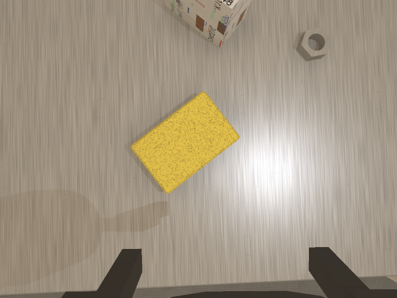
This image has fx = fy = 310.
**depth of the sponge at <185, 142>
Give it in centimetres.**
34.6

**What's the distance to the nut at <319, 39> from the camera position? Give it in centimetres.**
37.7

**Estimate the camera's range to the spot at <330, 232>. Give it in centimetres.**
37.6

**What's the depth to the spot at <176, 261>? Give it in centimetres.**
36.7

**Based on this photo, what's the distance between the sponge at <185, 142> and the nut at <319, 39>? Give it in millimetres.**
205

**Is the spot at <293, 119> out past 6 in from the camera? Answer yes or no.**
yes

